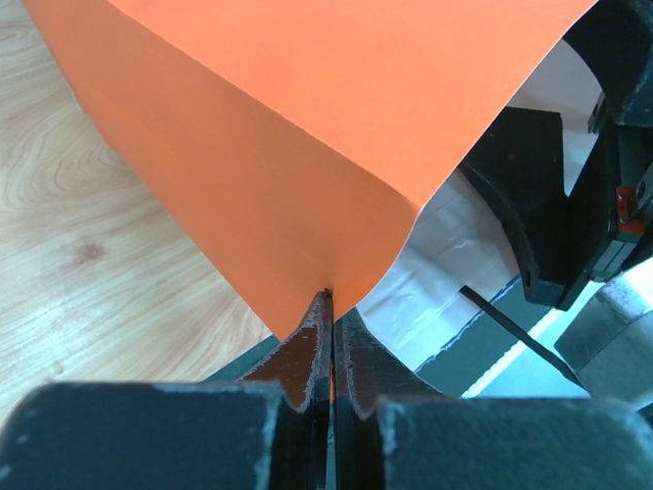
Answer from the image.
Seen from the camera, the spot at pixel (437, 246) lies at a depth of 417 millimetres.
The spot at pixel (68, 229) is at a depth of 287 millimetres.
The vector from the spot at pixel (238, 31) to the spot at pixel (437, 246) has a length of 335 millimetres.
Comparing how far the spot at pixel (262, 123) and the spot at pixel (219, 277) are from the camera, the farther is the spot at pixel (219, 277).
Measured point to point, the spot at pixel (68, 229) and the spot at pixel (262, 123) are 234 millimetres apart.
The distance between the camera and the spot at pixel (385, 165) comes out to 88 millimetres.
